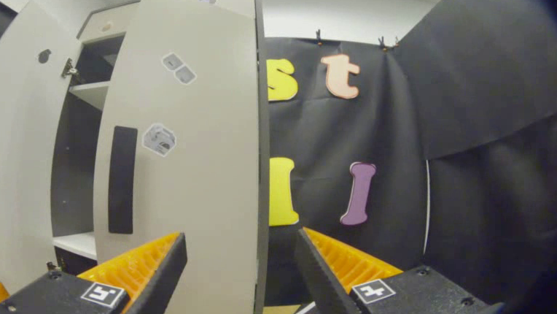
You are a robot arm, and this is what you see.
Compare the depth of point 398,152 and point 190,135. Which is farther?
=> Point 398,152
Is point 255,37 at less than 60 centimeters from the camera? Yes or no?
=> Yes
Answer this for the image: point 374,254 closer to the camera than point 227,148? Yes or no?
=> No
